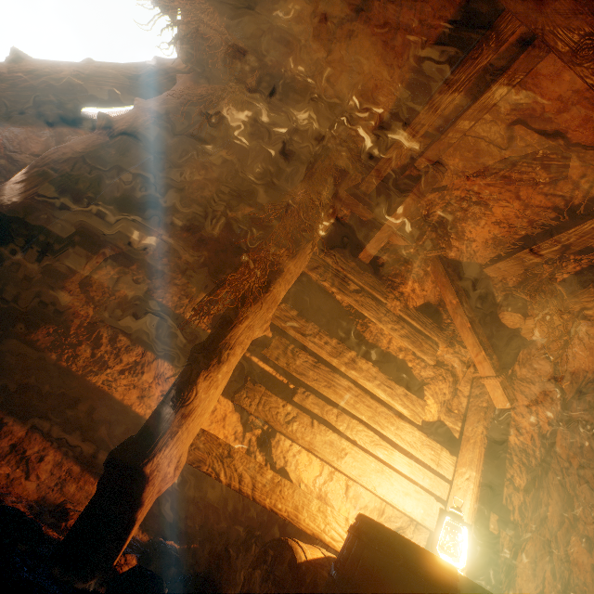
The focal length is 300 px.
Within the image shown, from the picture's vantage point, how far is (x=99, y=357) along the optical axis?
2.59m

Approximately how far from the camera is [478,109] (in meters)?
2.64

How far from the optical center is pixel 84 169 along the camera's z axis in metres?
2.52

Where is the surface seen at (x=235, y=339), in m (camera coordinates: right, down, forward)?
(-0.49, 0.34, 2.36)

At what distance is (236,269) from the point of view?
2570 mm

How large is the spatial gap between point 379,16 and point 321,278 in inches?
94.5

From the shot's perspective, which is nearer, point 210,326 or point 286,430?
point 286,430

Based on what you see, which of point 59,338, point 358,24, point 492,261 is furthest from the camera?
point 492,261

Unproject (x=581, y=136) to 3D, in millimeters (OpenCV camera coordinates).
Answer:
(2490, -1401, 2600)

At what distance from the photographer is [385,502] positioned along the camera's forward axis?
323 cm

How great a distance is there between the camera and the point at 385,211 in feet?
12.4

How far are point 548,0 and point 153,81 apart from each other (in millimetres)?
3576

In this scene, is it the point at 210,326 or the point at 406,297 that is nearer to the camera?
the point at 210,326

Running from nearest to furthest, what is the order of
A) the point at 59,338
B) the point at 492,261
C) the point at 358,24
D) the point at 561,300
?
the point at 59,338 < the point at 358,24 < the point at 561,300 < the point at 492,261

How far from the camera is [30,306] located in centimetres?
249

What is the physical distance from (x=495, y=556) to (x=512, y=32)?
4.90 meters

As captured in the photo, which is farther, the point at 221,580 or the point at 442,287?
the point at 442,287

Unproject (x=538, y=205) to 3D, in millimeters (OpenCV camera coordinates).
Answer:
(2534, -958, 3113)

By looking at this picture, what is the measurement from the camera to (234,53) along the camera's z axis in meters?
2.70

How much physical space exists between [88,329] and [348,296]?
8.29 ft

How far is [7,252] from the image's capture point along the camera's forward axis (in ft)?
7.34

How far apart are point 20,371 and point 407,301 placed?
374cm

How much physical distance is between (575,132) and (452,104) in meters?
1.06
